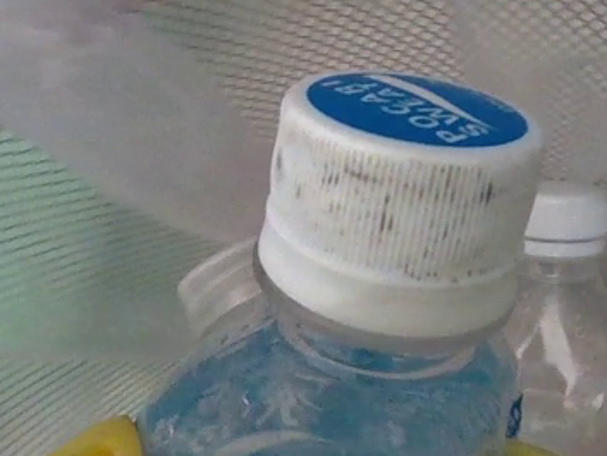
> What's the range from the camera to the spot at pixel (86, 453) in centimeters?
Around 8.3 cm.
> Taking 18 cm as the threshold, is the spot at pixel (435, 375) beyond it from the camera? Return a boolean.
false
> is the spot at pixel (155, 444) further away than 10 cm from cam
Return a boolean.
false
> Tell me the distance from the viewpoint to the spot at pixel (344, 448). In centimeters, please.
6.7 cm from the camera.
